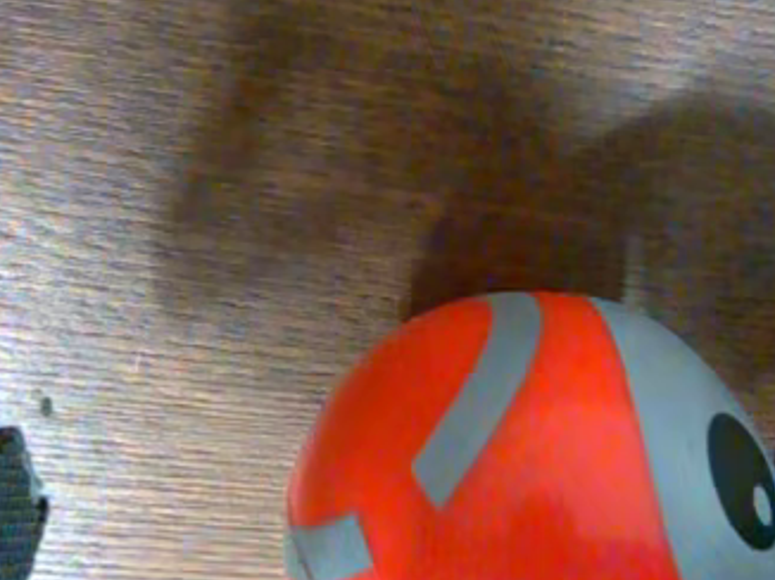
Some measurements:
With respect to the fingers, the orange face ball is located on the right.
